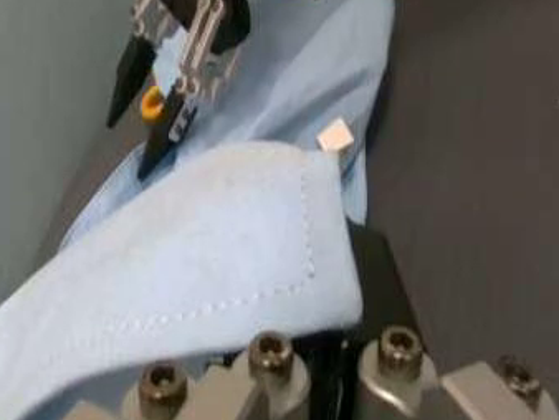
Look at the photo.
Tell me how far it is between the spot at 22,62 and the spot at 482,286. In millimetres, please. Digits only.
549
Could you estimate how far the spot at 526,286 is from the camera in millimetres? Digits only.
370
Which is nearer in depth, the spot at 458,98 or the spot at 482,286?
spot at 482,286
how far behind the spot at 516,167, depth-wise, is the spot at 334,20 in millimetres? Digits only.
88
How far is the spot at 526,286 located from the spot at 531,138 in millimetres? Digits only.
109
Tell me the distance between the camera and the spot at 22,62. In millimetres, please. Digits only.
634
